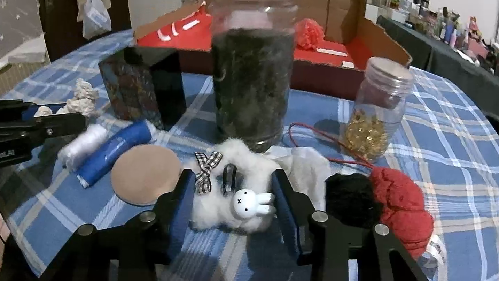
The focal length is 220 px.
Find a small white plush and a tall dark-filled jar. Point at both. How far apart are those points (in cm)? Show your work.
Small white plush: pixel (248, 203), depth ~ 9.9 cm
Tall dark-filled jar: pixel (251, 5), depth ~ 10.2 cm
Gap across the image ~ 10.1 cm
Depth gap = 10.2 - 9.9 = 0.3 cm
Distance = sqrt(gap across the image**2 + depth gap**2) = sqrt(10.1**2 + 0.3**2) = 10.1 cm
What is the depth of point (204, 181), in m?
0.12
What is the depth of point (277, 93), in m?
0.14
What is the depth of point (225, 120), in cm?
15.6
